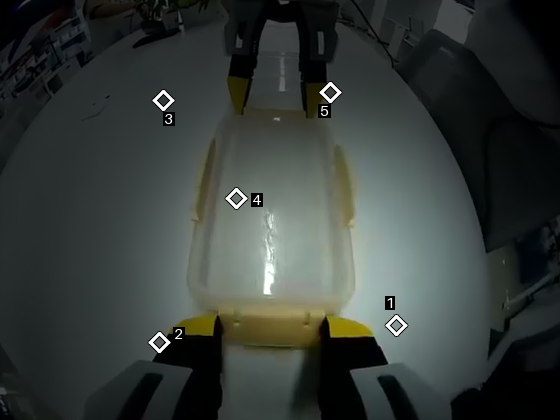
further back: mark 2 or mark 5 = mark 5
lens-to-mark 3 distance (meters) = 0.228
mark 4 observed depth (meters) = 0.150
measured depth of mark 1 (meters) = 0.125
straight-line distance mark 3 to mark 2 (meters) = 0.285
